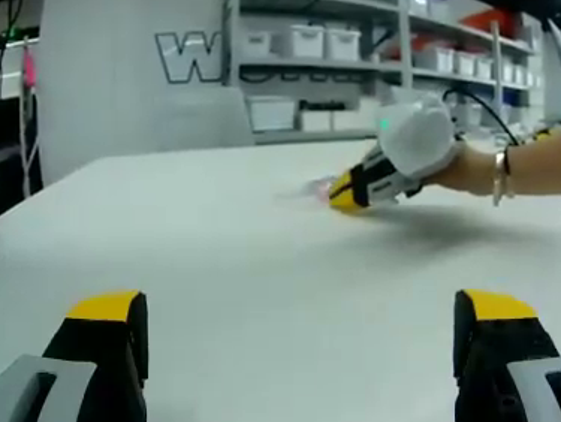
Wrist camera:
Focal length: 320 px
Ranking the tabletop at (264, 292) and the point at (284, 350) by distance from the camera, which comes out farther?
It would be the tabletop at (264, 292).

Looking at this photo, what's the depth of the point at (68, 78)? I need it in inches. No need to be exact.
Close to 83 inches.

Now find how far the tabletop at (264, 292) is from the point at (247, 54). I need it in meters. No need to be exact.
Best guess: 2.39 meters.

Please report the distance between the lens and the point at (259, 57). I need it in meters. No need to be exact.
Estimated at 2.21 meters.

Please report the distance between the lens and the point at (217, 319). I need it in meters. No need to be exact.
It's about 0.20 meters away.

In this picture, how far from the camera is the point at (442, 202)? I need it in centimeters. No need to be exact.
About 41 centimeters.

